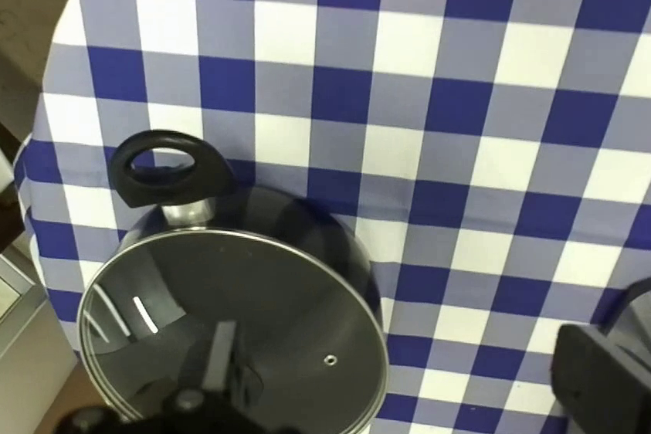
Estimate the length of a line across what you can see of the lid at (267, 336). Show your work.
Actual size ≈ 24.1 cm
Endpoints: (80, 307), (386, 355)
Apparent size = √((386 − 80)² + (355 − 307)²) = 310 px
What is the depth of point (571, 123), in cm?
41.2
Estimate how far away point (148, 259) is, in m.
0.48
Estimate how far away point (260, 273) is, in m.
0.51
